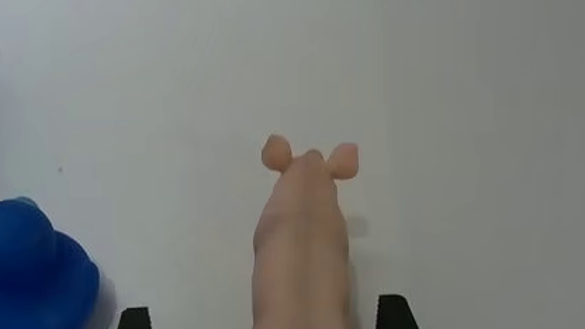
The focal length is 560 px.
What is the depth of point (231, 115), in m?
0.249
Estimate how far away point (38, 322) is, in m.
0.166
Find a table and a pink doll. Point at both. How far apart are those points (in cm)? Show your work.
Table: pixel (504, 52), depth ≈ 27.5 cm
Pink doll: pixel (300, 249), depth ≈ 16.3 cm
Offset in the image plane ≈ 14.0 cm
Depth offset = 27.5 - 16.3 = 11.2 cm
Distance = sqrt(offset in the image plane^2 + depth offset^2) = sqrt(14.0^2 + 11.2^2) = 17.9 cm
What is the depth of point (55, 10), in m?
0.294
